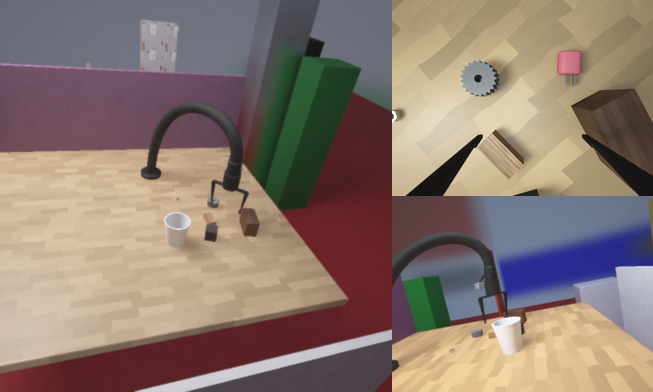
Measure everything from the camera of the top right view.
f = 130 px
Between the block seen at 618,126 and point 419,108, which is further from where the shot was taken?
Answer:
point 419,108
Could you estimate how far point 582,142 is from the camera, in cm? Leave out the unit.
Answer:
18.9
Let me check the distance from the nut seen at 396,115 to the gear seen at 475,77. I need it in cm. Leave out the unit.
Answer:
13.1
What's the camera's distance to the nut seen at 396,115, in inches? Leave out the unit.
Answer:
7.4
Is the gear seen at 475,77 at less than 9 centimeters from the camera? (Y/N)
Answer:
N
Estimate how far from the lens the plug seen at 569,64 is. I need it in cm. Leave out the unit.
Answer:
16.6
